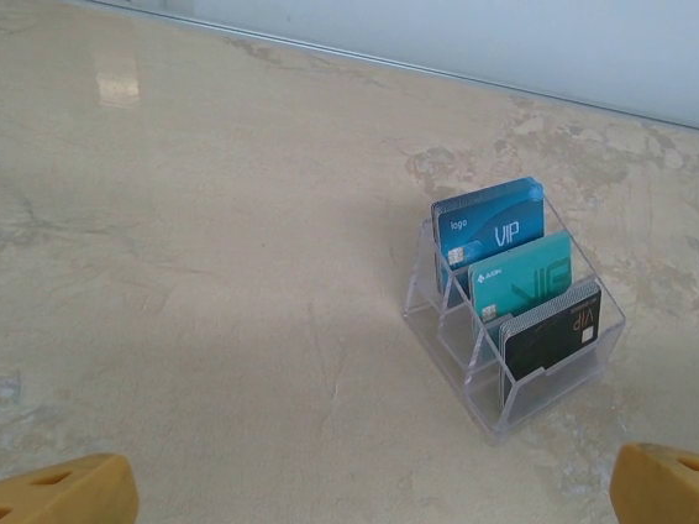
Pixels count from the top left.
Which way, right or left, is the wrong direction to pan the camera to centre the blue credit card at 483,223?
left
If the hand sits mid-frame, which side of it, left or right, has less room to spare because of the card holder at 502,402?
right
